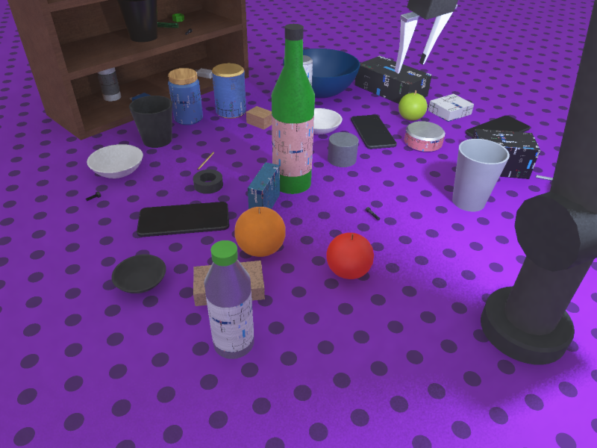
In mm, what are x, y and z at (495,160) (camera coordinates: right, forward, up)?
(360, 884, 115)

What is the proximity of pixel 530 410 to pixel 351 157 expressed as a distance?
573 mm

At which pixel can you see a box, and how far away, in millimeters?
[389,81], 1235 millimeters

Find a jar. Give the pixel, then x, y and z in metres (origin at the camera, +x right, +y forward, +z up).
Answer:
[185,96], at (-0.253, 1.086, 0.285)

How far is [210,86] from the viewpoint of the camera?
127.2 centimetres

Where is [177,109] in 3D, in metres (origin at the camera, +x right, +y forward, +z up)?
(-0.275, 1.108, 0.262)

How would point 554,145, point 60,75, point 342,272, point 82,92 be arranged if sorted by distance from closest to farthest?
point 342,272, point 60,75, point 554,145, point 82,92

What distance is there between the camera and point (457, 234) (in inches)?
33.56

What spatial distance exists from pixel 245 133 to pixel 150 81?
367mm

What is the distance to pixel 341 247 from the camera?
0.73m

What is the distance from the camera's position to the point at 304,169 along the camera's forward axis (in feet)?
2.98

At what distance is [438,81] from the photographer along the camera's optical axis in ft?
4.46

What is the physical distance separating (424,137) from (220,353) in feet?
2.15

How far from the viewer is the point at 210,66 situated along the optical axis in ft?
4.51

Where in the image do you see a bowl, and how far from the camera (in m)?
(325, 121), 1.151 m

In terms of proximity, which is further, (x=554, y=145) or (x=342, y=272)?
(x=554, y=145)

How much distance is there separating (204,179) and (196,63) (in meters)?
0.58

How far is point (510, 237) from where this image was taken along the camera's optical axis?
847mm

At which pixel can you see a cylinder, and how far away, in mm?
(342, 149), 983 mm

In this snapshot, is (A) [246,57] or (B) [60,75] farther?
(A) [246,57]

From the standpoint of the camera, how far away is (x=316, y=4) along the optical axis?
1911 mm
